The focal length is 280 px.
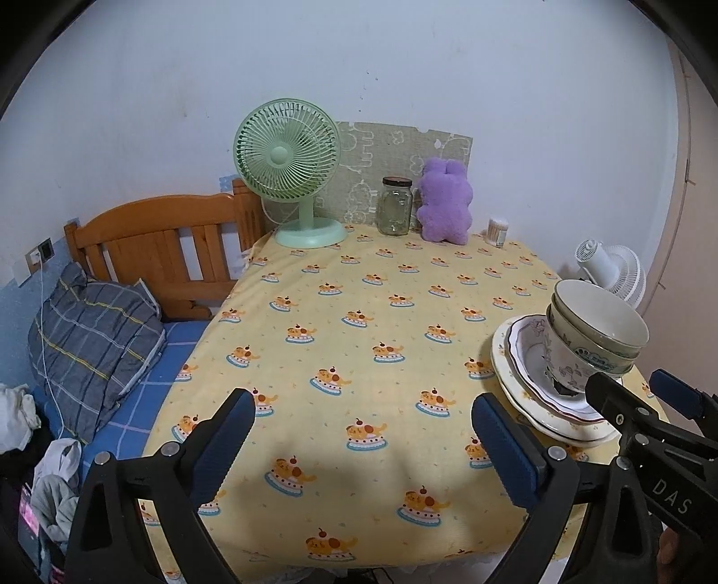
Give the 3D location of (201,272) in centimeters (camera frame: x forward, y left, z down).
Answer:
(78.4, 52.1, -13.4)

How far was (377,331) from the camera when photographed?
1.198ft

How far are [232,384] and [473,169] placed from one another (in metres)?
0.74

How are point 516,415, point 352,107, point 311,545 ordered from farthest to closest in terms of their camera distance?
point 352,107 → point 516,415 → point 311,545

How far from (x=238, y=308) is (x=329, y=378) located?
0.19 metres

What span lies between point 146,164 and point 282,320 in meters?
0.74

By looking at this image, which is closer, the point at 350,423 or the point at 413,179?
the point at 350,423

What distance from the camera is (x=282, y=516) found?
6.69 inches

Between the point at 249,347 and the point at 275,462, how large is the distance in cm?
16.1

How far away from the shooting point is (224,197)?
63.6 cm

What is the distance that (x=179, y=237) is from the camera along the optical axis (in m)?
0.71

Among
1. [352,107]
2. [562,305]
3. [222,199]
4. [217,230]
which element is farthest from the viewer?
[217,230]

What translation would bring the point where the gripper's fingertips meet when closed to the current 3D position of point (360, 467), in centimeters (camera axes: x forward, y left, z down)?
(8.4, 0.1, 9.9)

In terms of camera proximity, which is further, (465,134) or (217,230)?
(217,230)

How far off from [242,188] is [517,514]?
81.7 cm

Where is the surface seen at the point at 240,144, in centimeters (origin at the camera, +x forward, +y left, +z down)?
(42.2, 23.4, -32.5)

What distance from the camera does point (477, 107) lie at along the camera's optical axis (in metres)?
0.53

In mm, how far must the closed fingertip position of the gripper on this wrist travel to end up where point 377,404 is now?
155

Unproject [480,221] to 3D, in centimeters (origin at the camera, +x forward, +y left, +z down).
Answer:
(71.9, -34.5, -26.9)

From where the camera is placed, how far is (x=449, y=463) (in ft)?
0.71

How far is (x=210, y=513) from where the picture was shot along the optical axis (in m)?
0.16

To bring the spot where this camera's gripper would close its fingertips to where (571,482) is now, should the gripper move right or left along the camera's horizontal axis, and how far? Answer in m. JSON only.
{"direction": "right", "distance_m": 0.059}

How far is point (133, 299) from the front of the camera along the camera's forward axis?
686 millimetres

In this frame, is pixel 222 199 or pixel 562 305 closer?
pixel 562 305

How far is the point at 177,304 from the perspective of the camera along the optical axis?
0.84 metres

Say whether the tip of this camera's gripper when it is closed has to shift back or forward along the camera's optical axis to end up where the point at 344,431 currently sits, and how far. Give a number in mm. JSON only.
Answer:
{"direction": "forward", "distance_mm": 114}

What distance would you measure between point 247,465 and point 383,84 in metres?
0.78
